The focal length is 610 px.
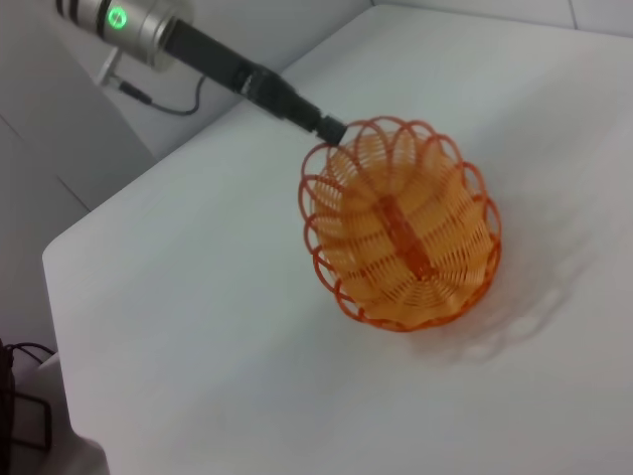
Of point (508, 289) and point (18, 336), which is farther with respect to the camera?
point (18, 336)

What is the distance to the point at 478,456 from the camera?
395 mm

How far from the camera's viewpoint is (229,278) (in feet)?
2.11

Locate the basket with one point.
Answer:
(406, 228)

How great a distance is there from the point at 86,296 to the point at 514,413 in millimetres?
545

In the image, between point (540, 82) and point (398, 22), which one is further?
point (398, 22)

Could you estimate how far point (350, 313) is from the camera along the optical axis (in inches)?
20.36

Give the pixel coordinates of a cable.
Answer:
(180, 113)

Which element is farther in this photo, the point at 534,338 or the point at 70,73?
the point at 70,73

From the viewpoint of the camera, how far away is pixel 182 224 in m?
0.76

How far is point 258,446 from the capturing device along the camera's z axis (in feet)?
1.58

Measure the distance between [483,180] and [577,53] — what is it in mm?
195

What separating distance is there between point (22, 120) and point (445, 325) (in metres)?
0.91

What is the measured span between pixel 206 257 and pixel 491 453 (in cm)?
39.9

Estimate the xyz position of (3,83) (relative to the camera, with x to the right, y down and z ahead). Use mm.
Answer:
(-528, -261, 1043)

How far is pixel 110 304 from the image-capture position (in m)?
0.72

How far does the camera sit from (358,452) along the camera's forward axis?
437mm

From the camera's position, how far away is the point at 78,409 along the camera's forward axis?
61.4 cm

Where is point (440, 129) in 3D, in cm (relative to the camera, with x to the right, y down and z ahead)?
(13.2, -11.5, 64.9)
